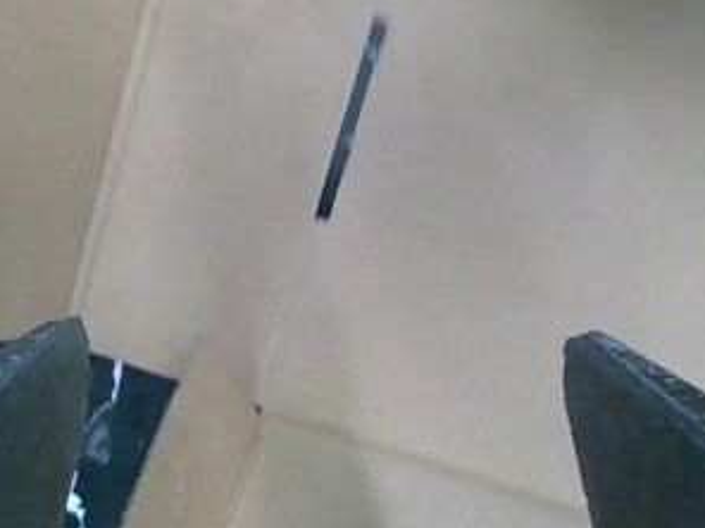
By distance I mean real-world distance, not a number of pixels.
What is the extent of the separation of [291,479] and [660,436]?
0.176m

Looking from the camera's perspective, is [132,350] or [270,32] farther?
[132,350]

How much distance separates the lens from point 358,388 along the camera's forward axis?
0.278 meters

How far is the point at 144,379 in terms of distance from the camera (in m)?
0.280

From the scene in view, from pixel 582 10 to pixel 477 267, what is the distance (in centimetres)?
7.6

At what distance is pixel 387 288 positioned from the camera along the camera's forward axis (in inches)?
10.66

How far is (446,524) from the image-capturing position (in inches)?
10.57

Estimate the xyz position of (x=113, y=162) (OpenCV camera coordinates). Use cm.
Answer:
(-7.2, -3.1, 27.8)

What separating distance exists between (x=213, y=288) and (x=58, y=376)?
0.492ft

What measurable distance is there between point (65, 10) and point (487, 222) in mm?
130

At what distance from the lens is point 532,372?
10.57 inches

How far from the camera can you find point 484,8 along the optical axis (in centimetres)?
25.3

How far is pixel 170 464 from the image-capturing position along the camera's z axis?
25.8cm

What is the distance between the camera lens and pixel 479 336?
26.9 centimetres

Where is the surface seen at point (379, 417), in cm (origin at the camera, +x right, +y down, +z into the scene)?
(0.8, 4.5, 27.8)

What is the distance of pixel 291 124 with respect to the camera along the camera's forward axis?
26.7 cm

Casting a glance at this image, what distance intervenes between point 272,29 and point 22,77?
7.0 centimetres

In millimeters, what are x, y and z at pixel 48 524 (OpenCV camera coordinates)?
(-41, 36, 127)

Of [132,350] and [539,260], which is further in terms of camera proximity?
[132,350]

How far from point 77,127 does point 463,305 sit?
123 millimetres
